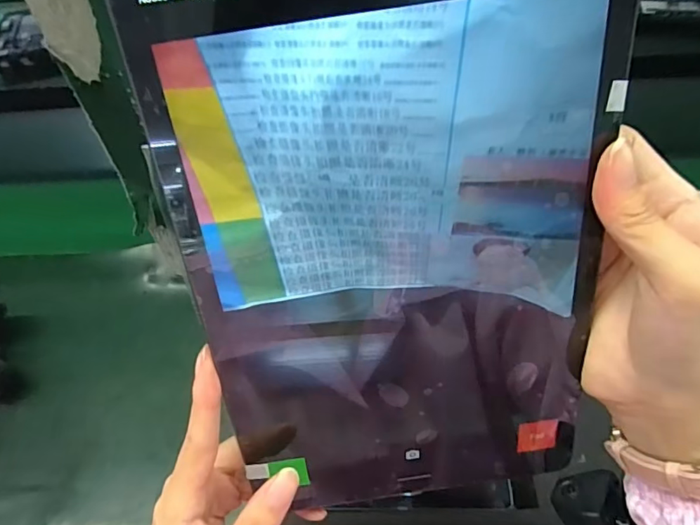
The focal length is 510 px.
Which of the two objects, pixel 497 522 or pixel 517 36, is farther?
pixel 497 522

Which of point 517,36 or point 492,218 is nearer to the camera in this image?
point 517,36

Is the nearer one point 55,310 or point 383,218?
point 383,218

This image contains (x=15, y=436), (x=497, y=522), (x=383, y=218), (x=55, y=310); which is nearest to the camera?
(x=383, y=218)

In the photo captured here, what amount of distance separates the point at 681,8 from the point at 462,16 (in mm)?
865

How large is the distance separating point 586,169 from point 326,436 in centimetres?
34.2

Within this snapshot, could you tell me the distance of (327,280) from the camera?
0.681ft

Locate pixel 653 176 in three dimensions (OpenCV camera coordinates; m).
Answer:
(0.120, -0.034, 0.209)

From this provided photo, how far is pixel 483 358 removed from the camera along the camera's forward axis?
46.2cm

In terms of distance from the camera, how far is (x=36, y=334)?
50.2 centimetres

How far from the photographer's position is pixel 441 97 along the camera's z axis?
0.589 ft

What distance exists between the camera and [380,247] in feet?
0.668

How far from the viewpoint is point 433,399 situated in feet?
1.532

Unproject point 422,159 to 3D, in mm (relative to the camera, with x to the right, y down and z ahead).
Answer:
(26, -38, 189)

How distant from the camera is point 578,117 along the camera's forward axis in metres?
0.189

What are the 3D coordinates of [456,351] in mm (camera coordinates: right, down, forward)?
(95, 81, 464)

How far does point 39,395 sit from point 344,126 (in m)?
0.460

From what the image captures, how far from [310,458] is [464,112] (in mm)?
361

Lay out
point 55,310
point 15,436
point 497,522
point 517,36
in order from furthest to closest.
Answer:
point 55,310
point 15,436
point 497,522
point 517,36

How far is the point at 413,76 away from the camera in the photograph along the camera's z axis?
0.574ft

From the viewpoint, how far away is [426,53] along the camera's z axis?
17.2 cm

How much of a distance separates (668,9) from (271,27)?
884 mm

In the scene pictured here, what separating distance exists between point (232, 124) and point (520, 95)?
10.1 centimetres
